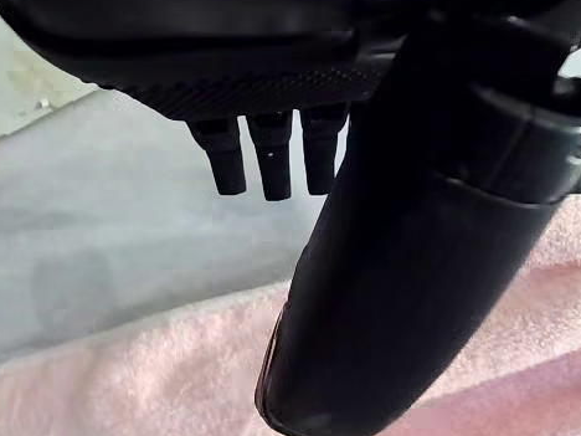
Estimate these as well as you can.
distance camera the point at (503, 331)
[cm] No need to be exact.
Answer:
22 centimeters.
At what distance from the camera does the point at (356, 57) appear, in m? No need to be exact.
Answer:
0.06 meters.
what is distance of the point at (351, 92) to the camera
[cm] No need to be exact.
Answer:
7 centimeters.
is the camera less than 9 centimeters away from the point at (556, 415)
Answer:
No.
